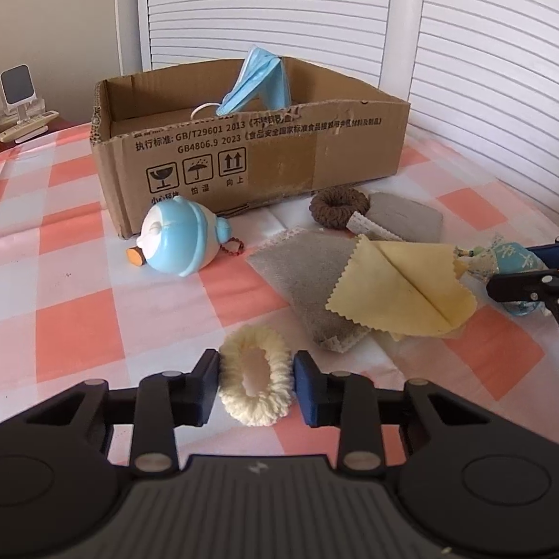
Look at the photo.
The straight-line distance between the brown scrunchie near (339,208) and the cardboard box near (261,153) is 7 cm.
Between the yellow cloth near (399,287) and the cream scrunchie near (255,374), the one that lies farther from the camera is the yellow cloth.
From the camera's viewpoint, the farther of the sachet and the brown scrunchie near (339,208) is the brown scrunchie.
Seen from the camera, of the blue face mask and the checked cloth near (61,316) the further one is the blue face mask.
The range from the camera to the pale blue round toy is 19 cm.
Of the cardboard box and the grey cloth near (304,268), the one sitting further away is the cardboard box.
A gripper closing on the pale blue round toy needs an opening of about 5 cm.
